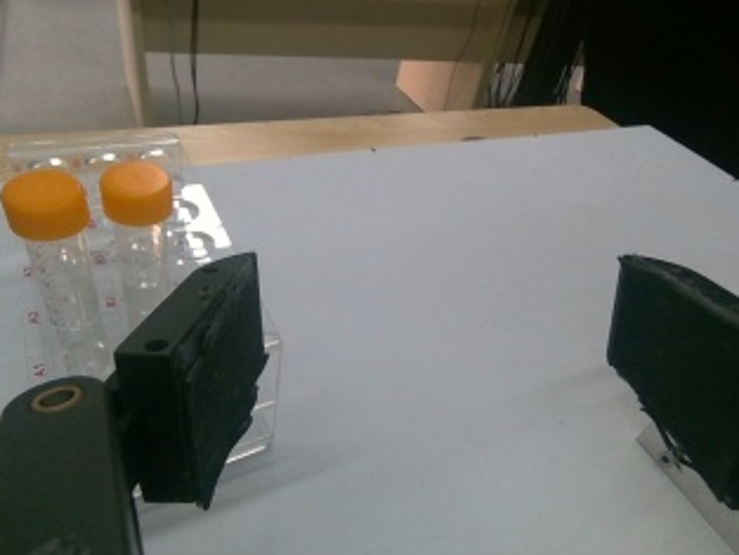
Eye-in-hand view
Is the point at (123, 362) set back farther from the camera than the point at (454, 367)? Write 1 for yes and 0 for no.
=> 0
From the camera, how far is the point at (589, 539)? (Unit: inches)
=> 8.8 in
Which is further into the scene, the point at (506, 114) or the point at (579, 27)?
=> the point at (579, 27)
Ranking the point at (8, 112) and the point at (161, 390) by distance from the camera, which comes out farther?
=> the point at (8, 112)
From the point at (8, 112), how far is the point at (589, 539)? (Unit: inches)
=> 79.9 in
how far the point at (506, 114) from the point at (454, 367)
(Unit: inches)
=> 17.3 in
